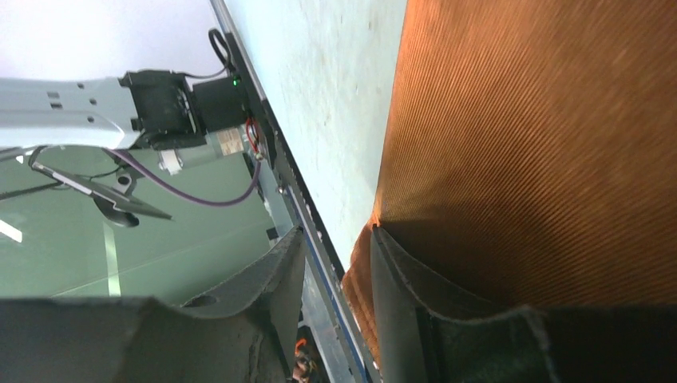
The distance between the lens and the spot at (495, 215) is 7.9cm.
The vector from the spot at (102, 135) to the spot at (522, 116) has a length of 39.1cm.
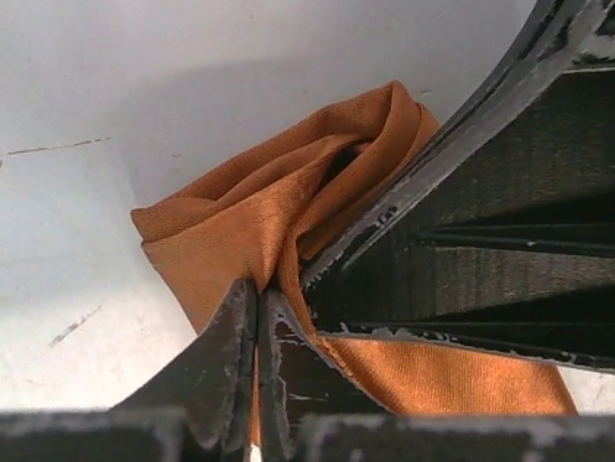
The distance between the lens and the spot at (2, 404) is 17.0cm.
The vector from the spot at (277, 368) to the spot at (441, 282) has a length of 5.6cm.
